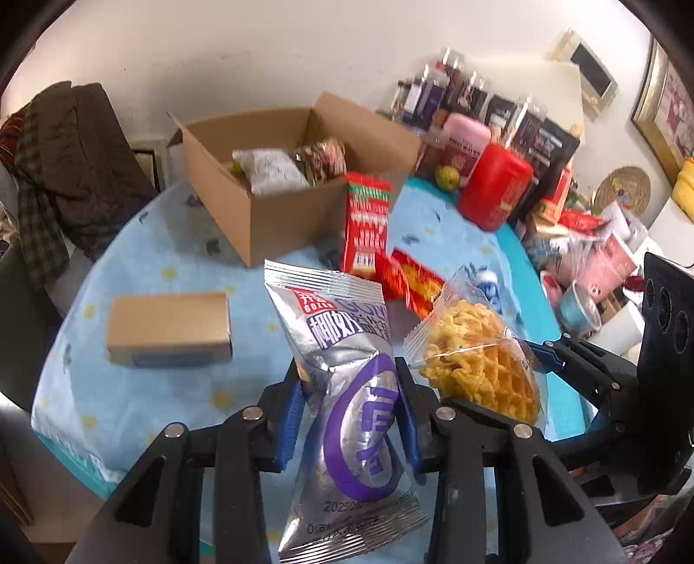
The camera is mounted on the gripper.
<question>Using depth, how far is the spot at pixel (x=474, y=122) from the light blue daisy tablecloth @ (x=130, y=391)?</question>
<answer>Approx. 66.7 cm</answer>
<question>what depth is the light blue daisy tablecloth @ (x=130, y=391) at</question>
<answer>Approx. 14.0 cm</answer>
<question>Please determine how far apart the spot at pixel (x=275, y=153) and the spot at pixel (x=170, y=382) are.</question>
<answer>Approx. 29.5 cm</answer>
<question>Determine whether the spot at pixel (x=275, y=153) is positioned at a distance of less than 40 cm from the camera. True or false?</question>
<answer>True</answer>
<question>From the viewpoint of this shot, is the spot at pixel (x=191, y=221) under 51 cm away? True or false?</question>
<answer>True</answer>
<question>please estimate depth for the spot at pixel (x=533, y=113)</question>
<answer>Approx. 27.1 cm</answer>
